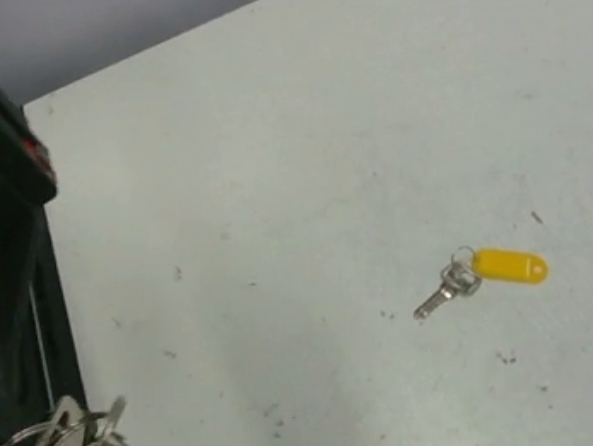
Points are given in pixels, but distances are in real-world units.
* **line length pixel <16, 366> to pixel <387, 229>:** 0.360 meters
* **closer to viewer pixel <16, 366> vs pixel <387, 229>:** pixel <16, 366>
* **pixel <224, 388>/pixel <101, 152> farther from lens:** pixel <101, 152>
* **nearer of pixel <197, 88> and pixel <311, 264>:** pixel <311, 264>
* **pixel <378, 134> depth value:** 0.566 meters
